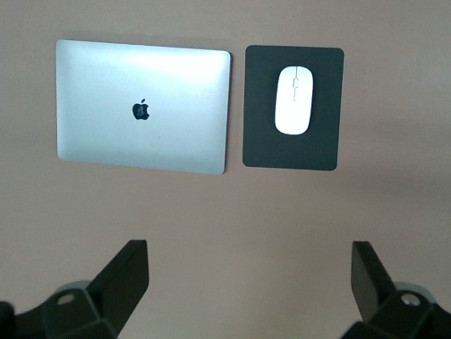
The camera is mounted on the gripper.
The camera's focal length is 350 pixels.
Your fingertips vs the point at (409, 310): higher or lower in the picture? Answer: higher
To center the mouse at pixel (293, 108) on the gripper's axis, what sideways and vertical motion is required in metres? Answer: right 0.045 m and up 0.058 m
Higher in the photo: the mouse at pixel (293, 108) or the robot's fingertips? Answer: the mouse at pixel (293, 108)
